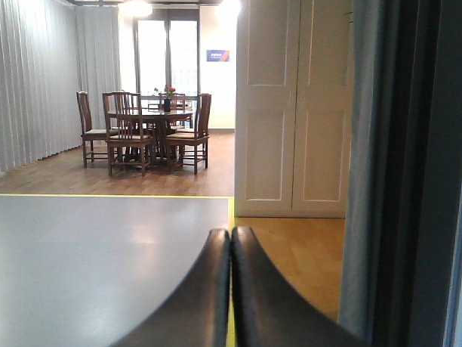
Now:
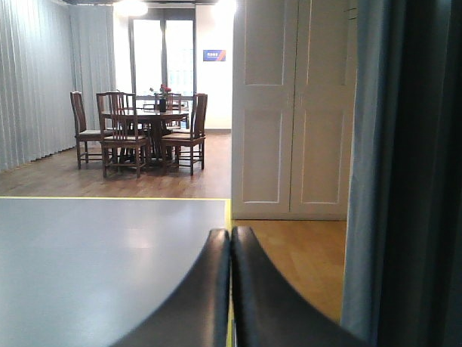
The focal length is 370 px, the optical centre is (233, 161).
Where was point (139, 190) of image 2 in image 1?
[144, 189]
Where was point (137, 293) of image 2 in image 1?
[144, 287]
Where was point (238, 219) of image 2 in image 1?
[241, 216]
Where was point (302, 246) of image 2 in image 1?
[303, 243]
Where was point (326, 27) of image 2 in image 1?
[327, 29]
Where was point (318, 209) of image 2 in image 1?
[320, 206]
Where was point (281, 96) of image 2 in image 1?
[284, 96]
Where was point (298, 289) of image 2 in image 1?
[299, 283]
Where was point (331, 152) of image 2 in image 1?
[332, 151]
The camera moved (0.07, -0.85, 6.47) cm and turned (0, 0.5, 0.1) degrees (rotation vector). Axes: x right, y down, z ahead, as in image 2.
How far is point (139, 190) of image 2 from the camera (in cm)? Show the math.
Match in image 1: (144, 189)
Lens distortion: small
Without the rotation = (144, 189) rotated by (0, -0.5, -0.1) degrees = (141, 189)
Disparity in x = 141 - 139 = 2 px, too small to triangulate
Depth ≈ 377.4 cm
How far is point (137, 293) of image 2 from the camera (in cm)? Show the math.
Match in image 1: (144, 287)
Lens distortion: small
Without the rotation = (144, 287) rotated by (0, -0.5, -0.1) degrees = (141, 287)
Disparity in y = 287 - 293 = -6 px, too small to triangulate
Depth ≈ 195.3 cm
